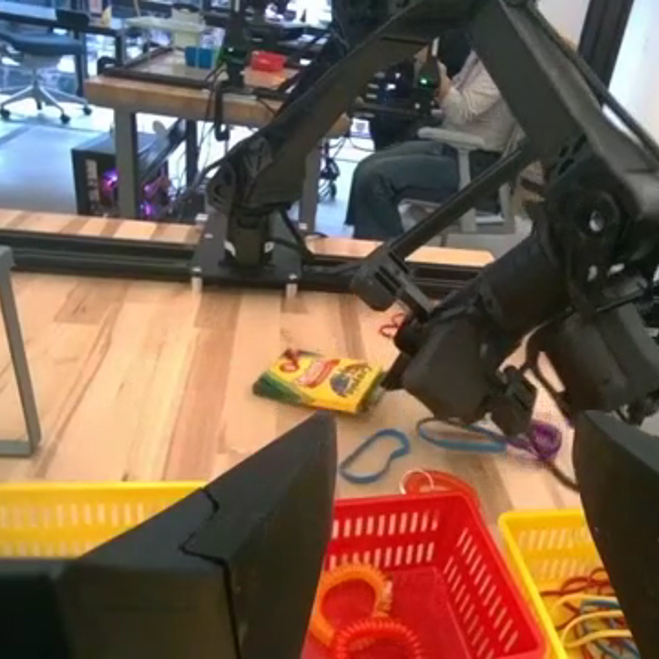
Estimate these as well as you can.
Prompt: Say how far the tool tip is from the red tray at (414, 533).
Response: roughly 27.7 cm

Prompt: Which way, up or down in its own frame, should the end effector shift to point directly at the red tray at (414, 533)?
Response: down

